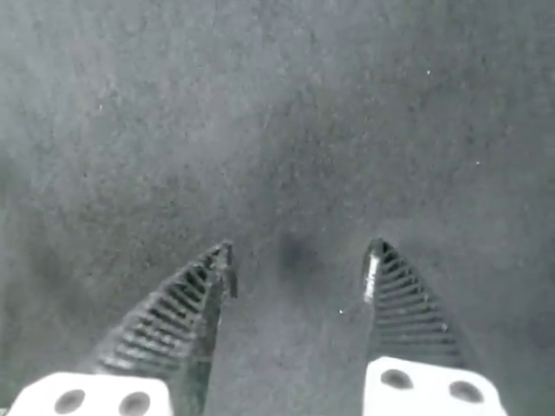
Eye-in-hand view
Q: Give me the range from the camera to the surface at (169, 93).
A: 141 millimeters
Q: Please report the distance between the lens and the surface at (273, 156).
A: 142 millimeters
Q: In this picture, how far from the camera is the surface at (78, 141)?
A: 147 millimeters
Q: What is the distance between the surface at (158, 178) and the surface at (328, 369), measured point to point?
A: 99 millimeters
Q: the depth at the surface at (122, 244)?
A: 154 millimeters
